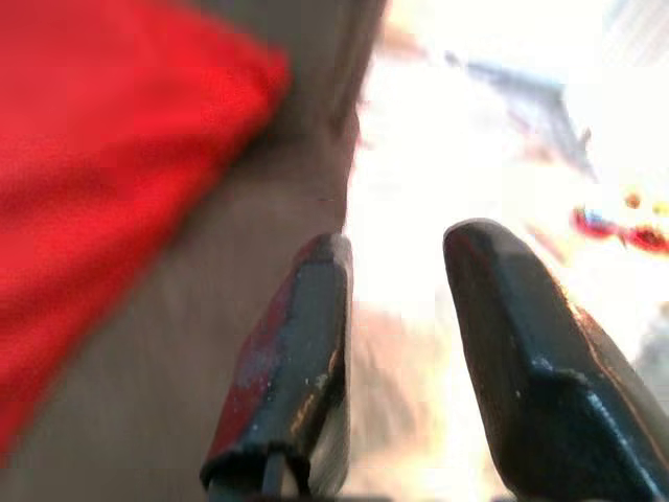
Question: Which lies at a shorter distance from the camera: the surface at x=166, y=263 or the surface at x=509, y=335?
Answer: surface at x=509, y=335

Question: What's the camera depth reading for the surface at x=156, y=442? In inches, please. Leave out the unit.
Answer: 9.0

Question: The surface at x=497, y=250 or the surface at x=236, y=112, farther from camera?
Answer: surface at x=236, y=112

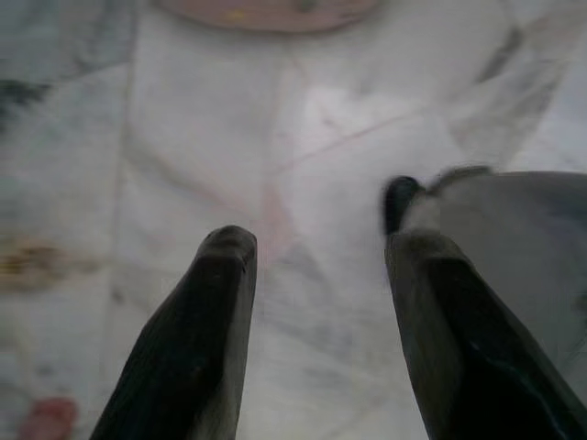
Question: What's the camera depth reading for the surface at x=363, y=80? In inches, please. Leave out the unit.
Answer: 23.5

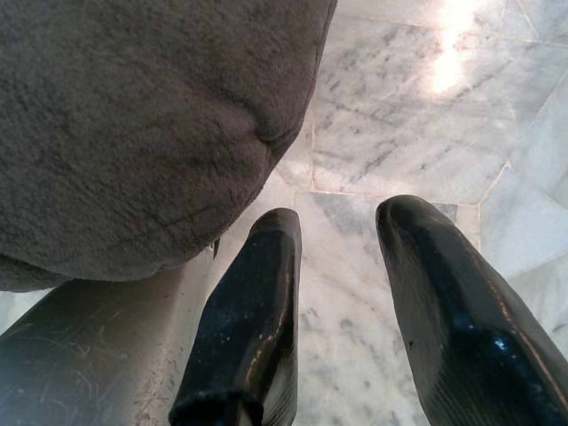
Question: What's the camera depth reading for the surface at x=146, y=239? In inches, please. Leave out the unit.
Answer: 3.2

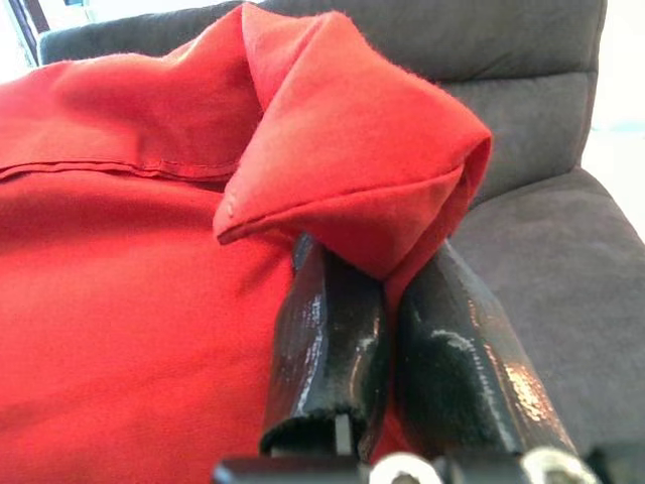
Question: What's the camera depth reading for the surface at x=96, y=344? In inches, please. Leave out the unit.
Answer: 3.4

